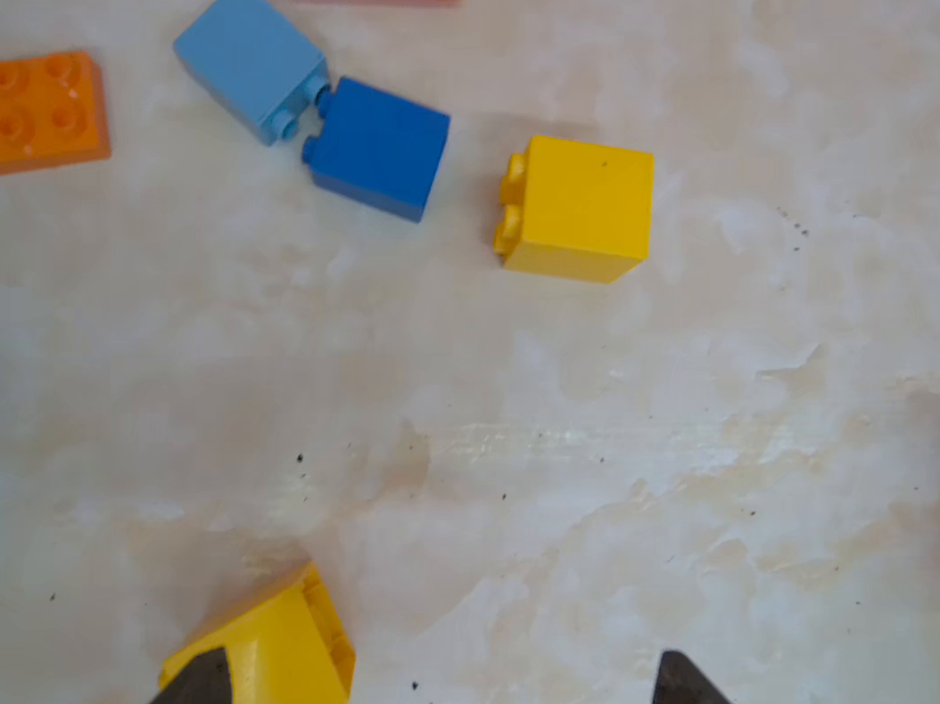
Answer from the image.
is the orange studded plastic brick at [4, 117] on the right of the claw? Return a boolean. False
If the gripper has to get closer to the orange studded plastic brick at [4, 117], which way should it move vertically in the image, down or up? up
